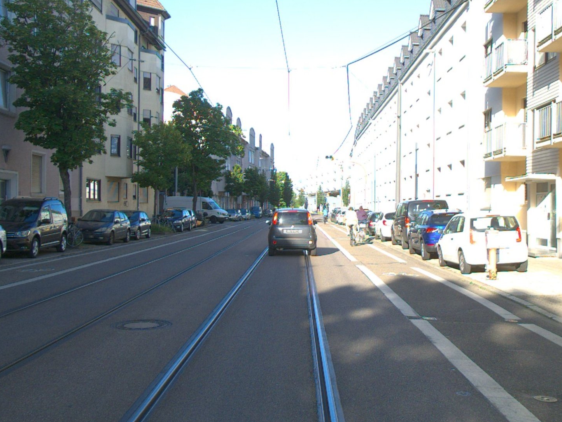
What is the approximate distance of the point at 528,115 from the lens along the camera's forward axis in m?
21.3

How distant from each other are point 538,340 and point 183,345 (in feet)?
13.8

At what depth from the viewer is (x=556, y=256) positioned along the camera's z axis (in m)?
18.1

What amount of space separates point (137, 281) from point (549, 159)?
531 inches

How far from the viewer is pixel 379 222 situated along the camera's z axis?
3219 centimetres

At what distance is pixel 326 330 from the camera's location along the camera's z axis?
7.79 m

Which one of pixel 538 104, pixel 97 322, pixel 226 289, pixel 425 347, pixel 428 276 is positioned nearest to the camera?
pixel 425 347

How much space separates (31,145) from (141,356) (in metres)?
24.6

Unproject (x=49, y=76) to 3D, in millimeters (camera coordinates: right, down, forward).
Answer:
(-8690, -4819, 24033)

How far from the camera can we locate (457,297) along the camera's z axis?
1113cm

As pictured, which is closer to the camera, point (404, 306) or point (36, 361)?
point (36, 361)

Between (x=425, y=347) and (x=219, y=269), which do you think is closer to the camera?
(x=425, y=347)

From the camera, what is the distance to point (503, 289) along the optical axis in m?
12.2

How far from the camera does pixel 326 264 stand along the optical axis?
16964 mm

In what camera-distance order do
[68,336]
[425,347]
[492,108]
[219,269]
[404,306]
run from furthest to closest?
[492,108] → [219,269] → [404,306] → [68,336] → [425,347]

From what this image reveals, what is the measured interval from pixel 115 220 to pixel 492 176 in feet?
54.2

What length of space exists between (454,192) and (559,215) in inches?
469

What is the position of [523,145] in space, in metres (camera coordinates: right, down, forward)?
(8.43, -2.17, 21.50)

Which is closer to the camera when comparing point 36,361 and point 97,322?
point 36,361

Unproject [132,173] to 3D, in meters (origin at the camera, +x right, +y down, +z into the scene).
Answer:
(-9.72, -2.32, 41.62)

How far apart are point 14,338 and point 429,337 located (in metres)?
4.93

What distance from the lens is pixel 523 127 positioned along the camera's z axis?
847 inches

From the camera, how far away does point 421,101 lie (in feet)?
130
